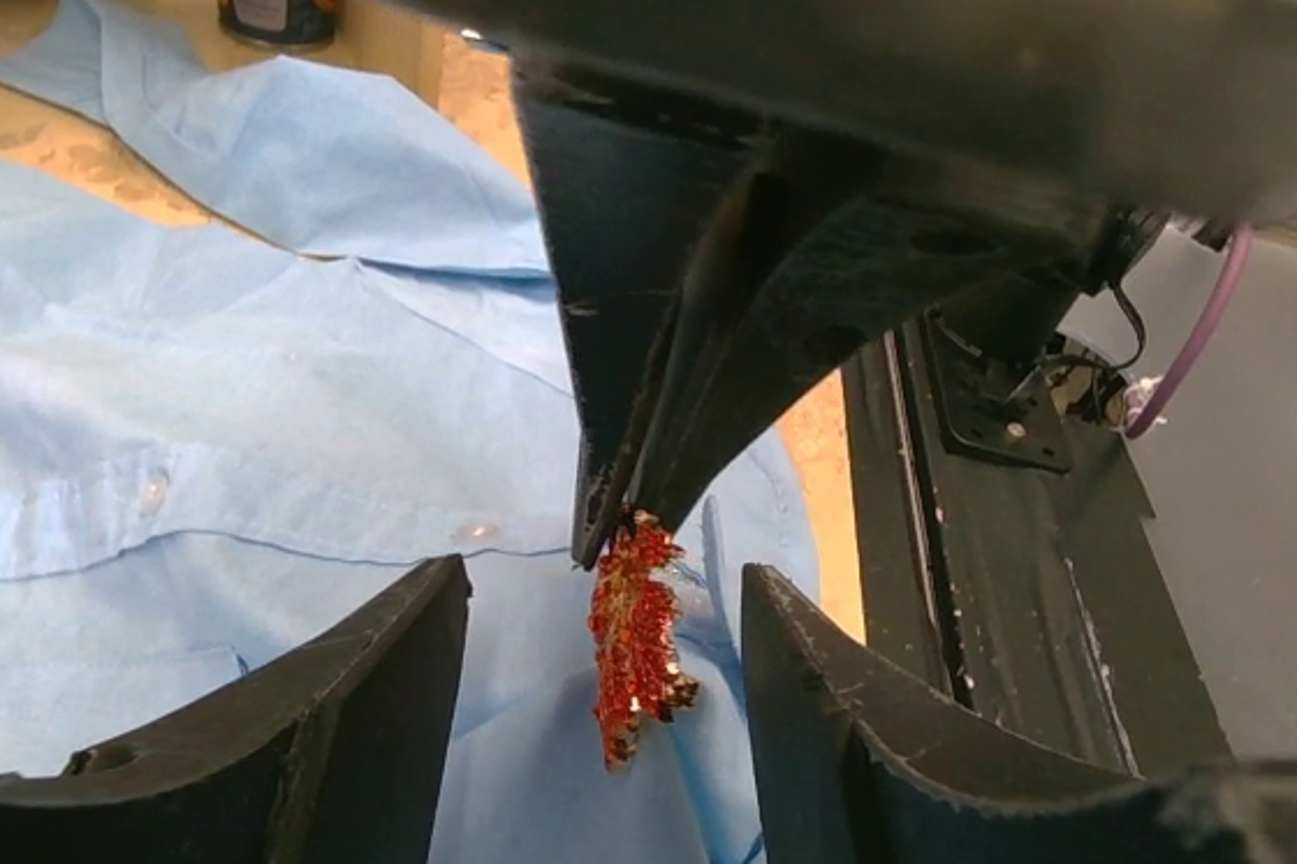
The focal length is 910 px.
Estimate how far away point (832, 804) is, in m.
0.077
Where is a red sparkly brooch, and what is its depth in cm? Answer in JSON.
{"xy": [633, 608], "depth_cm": 14.3}
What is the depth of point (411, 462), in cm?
35.8
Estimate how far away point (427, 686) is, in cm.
11.7
